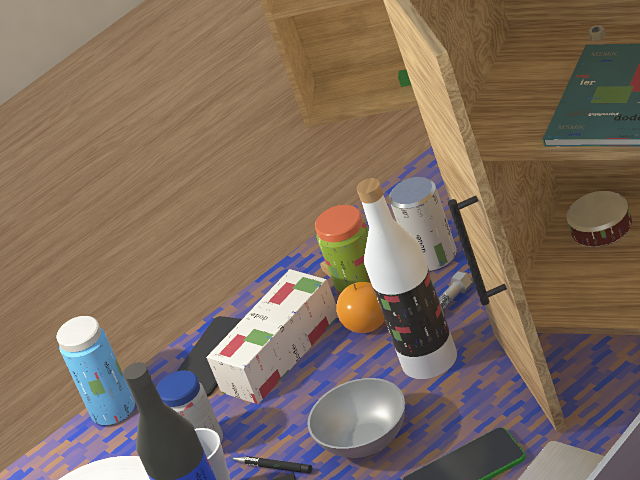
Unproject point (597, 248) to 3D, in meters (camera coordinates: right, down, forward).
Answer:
(0.375, 0.012, 3.655)

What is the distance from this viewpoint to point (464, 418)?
3485 millimetres

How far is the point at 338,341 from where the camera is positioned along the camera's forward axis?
3.679 m

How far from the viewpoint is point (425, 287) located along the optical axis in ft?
11.453

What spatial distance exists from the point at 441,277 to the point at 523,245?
5.63 inches

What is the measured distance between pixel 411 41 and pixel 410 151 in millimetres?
2429

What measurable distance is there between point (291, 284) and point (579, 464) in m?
0.550

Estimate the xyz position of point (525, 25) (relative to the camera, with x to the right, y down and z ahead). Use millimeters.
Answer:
(272, -284, 3582)

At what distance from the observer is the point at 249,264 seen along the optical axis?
547.3cm

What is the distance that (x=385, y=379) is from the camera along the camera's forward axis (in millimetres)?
3589

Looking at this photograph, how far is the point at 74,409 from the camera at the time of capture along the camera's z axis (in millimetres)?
5274

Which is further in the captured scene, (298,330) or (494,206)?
(298,330)

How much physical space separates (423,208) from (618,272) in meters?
0.279

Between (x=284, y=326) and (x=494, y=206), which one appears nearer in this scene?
(x=494, y=206)

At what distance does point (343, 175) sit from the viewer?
5617 mm

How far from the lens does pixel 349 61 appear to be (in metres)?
5.859

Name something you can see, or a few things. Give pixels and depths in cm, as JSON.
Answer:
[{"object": "bottle", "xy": [405, 290], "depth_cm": 347.5}, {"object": "jar", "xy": [95, 370], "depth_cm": 361.6}]

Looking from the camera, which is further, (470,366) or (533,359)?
(470,366)
